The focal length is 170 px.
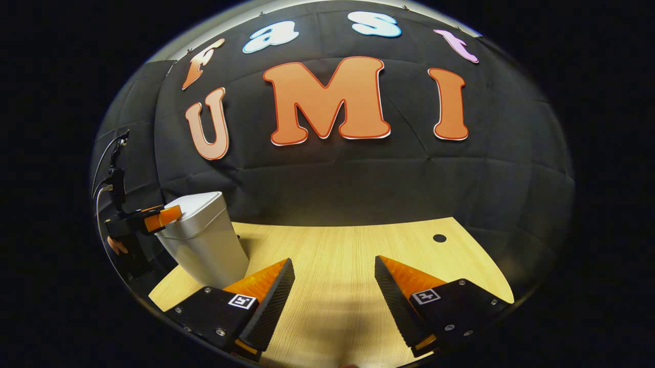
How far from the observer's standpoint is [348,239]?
2.230ft

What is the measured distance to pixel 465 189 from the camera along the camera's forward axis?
583 mm

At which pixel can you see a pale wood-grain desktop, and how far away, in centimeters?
(348, 255), 58.5 centimeters

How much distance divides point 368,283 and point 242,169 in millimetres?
684

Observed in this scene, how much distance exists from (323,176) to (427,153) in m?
0.416

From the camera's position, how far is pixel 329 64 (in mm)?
415

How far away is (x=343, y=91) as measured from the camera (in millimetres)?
460

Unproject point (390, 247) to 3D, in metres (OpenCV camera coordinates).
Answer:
(0.248, 0.268, 0.589)

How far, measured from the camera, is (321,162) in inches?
23.33

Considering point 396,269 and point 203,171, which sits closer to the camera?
point 396,269

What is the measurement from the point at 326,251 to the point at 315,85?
707 mm

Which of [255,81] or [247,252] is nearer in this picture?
[255,81]

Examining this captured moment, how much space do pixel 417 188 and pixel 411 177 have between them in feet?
0.238

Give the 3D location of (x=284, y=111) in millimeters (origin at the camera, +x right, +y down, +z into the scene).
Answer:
(-154, -306, 503)

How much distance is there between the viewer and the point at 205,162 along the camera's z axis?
60.9cm

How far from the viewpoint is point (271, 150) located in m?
0.576

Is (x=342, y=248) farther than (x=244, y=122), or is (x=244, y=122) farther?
(x=342, y=248)

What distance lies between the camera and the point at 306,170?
0.611m
